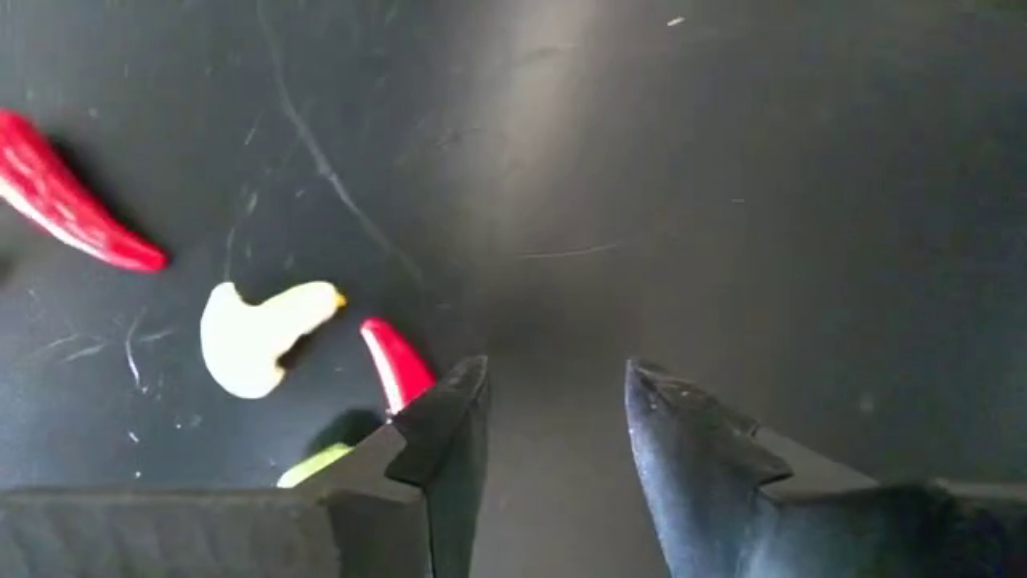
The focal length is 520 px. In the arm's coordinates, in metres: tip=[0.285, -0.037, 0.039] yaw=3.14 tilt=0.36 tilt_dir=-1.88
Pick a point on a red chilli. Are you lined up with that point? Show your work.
Red chilli: pixel (44, 191)
Spot straight below the gripper: (533, 355)
Error right in the image ≈ -0.122 m
Error up in the image ≈ 0.044 m
Image right, in the arm's axes = (cos(yaw), sin(yaw)) = (cos(3.14), sin(3.14)) = (-1.000, 0.002)
Image up, in the arm's axes = (-sin(yaw), cos(yaw)) = (-0.002, -1.000)
Move = error right · image right + error up · image up = -0.122 · (-1.000, 0.002) + 0.044 · (-0.002, -1.000) = (0.122, -0.044) m
Target = tip + move = (0.285, -0.037) + (0.122, -0.044) = (0.407, -0.081) m
Distance to move = √(0.122² + (-0.044)²) = 0.130 m
Lined up (within 0.02 m)? 0.130 ≥ 0.02, so no
